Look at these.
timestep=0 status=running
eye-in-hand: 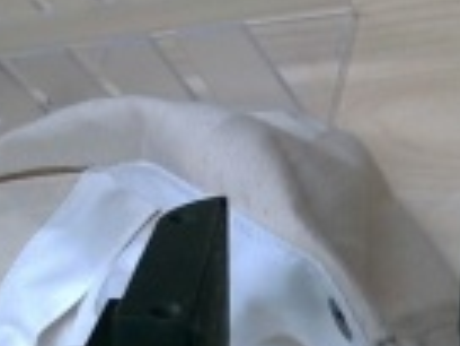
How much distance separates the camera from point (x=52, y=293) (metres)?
0.281 m
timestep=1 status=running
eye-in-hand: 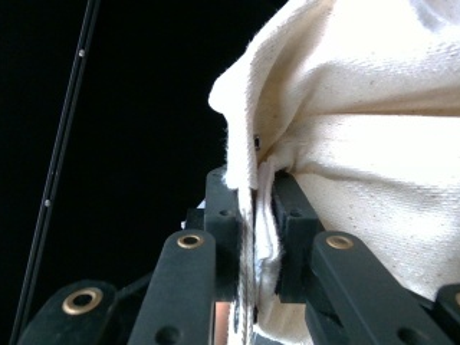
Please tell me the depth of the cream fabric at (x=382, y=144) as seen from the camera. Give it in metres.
0.119 m
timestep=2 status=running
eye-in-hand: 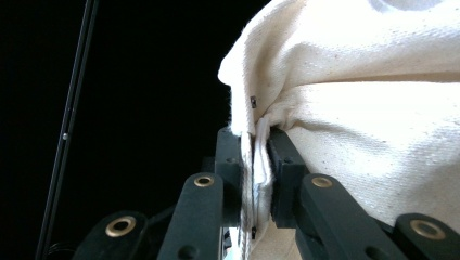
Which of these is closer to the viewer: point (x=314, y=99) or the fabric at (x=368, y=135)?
the fabric at (x=368, y=135)
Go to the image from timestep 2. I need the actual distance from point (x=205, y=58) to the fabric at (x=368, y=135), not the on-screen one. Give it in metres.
1.135 m
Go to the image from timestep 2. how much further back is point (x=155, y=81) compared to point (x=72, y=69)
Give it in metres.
0.184 m
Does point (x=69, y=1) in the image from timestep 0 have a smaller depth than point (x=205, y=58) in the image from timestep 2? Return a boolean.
true
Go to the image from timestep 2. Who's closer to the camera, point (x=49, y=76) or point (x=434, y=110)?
point (x=434, y=110)
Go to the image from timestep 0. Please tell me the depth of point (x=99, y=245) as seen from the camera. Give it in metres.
0.276 m
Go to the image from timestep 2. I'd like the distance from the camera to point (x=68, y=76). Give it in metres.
0.898 m
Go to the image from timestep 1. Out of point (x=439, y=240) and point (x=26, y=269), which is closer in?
point (x=439, y=240)
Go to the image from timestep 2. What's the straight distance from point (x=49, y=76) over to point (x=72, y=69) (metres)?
0.078 m
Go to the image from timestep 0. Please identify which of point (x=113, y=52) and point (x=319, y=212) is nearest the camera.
point (x=319, y=212)
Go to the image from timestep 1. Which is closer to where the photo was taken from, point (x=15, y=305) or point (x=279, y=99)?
point (x=279, y=99)
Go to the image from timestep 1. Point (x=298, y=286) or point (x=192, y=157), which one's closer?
point (x=298, y=286)
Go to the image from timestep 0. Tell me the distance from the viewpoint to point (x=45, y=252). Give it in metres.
0.284 m
